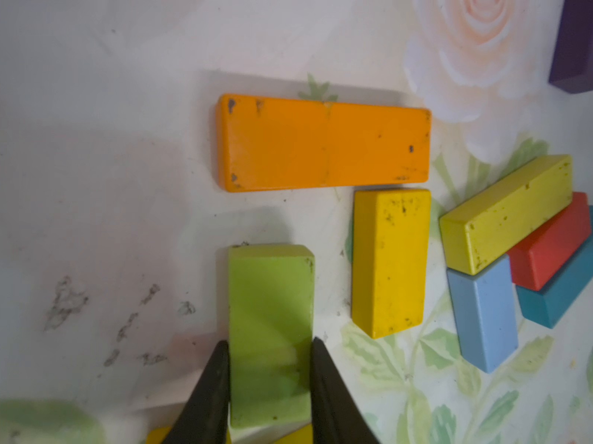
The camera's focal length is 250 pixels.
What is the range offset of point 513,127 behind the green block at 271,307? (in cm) In this image, point 513,127 is behind the green block at 271,307 by roughly 7.1cm.
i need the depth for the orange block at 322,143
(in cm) The depth of the orange block at 322,143 is 8.8cm.
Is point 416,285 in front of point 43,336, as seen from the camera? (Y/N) N
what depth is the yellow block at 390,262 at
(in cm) The distance between the lens and the yellow block at 390,262 is 11.0cm.
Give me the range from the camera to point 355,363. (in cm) As far as I can tell, point 355,363 is 13.0cm from the camera.
